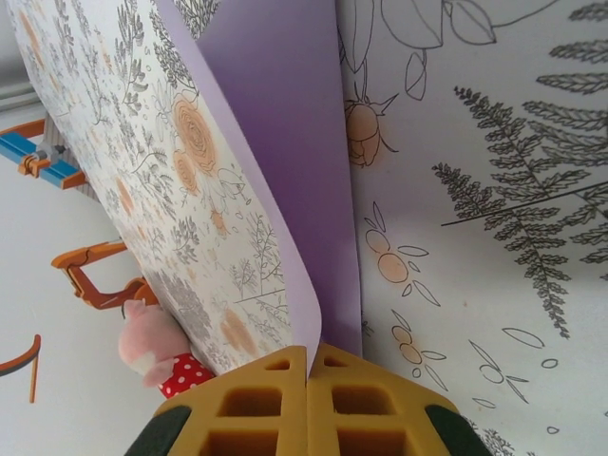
How far into the scene is the surface at (101, 315), counting from the camera? Use cm. About 64.2 centimeters from the camera.
Which sits closer to the camera, the surface at (332, 143) or the surface at (518, 138), in this frame? It looks like the surface at (518, 138) is nearer.
Please compare the surface at (234, 219) and the surface at (259, 440) and say which is nearer to the camera. The surface at (259, 440) is in front.
In the actual world, the surface at (465, 59) is how far from the surface at (259, 440)? Use cm. That's roughly 8.0 centimeters.
Find the distance between the surface at (518, 138) and the surface at (332, 143). Use cm. Somewhere around 5.2 centimeters.
